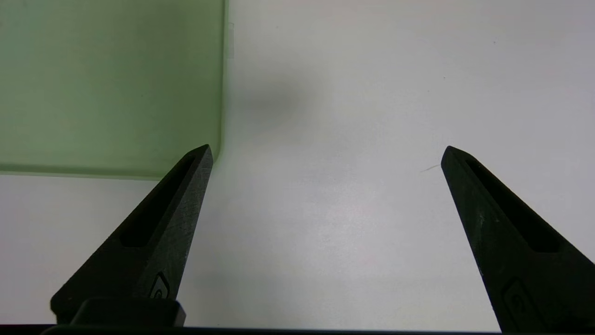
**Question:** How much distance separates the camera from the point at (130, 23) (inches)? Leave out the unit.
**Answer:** 10.1

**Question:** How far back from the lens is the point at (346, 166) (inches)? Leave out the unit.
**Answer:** 11.2

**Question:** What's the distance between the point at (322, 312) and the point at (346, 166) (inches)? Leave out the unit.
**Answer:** 5.8

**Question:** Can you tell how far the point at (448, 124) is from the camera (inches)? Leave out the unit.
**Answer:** 11.4

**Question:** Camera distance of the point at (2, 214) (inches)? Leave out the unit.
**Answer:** 10.3

